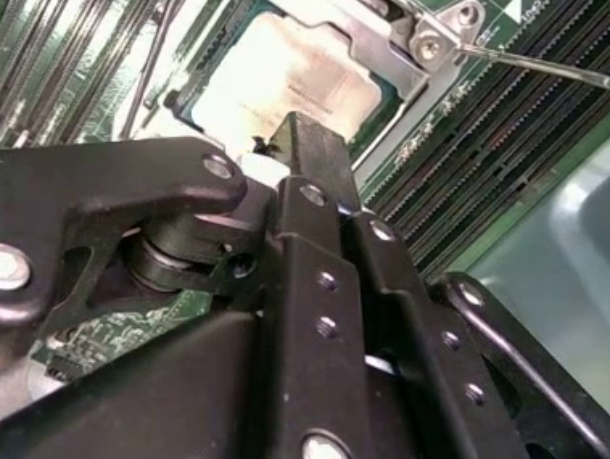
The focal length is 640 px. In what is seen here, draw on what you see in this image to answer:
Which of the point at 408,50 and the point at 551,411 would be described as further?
the point at 408,50

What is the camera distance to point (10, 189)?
78 mm

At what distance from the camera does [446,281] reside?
0.126m

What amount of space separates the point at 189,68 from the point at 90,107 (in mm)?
32

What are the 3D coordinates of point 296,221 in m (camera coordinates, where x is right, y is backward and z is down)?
(-0.002, -0.110, -0.001)

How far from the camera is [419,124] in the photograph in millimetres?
192

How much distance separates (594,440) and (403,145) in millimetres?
112

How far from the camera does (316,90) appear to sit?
6.92 inches

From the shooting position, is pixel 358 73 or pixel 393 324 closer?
pixel 393 324

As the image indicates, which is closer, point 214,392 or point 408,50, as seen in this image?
point 214,392

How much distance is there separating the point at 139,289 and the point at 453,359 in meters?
0.052

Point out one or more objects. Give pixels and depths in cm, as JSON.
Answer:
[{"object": "retention lever", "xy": [580, 74], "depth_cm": 18.6}, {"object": "cpu", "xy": [292, 81], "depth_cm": 17.4}]

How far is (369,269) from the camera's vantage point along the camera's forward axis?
113mm

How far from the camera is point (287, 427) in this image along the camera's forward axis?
0.064 m

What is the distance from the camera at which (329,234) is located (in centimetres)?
11.3

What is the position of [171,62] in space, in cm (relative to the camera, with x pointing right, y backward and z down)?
(-3.7, -17.3, -4.6)

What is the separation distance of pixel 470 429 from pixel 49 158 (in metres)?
0.067

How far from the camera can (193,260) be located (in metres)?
0.111
